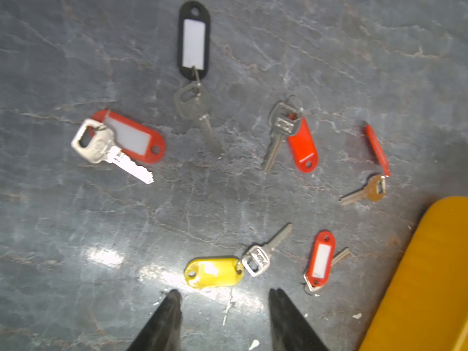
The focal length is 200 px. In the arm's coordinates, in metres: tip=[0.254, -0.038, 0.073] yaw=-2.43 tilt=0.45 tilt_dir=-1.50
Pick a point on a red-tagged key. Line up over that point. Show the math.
Red-tagged key: at (141, 142)
Where the gripper would land: (201, 240)
Error right in the picture ≈ -0.041 m
Error up in the picture ≈ 0.071 m
Picture right, in the arm's axes = (cos(yaw), sin(yaw)) = (cos(-2.43), sin(-2.43)) = (-0.757, -0.653)
Picture up, in the arm's axes = (-sin(yaw), cos(yaw)) = (0.653, -0.757)
Move = error right * picture right + error up * picture up = -0.041 * (-0.757, -0.653) + 0.071 * (0.653, -0.757) = (0.077, -0.027) m
New position = tip + move = (0.254, -0.038) + (0.077, -0.027) = (0.331, -0.065) m
Distance to move = sqrt(0.077^2 + (-0.027)^2) = 0.082 m
Already lined up (within 0.02 m)? 0.082 >= 0.02, so no
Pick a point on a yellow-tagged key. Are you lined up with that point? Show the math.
Yellow-tagged key: at (219, 272)
Where the gripper would land: (201, 240)
Error right in the picture ≈ 0.013 m
Error up in the picture ≈ -0.026 m
Picture right, in the arm's axes = (cos(yaw), sin(yaw)) = (cos(-2.43), sin(-2.43)) = (-0.757, -0.653)
Picture up, in the arm's axes = (-sin(yaw), cos(yaw)) = (0.653, -0.757)
Move = error right * picture right + error up * picture up = 0.013 * (-0.757, -0.653) + (-0.026) * (0.653, -0.757) = (-0.027, 0.011) m
New position = tip + move = (0.254, -0.038) + (-0.027, 0.011) = (0.227, -0.027) m
Distance to move = sqrt((-0.027)^2 + 0.011^2) = 0.029 m
Lined up (within 0.02 m)? 0.029 >= 0.02, so no
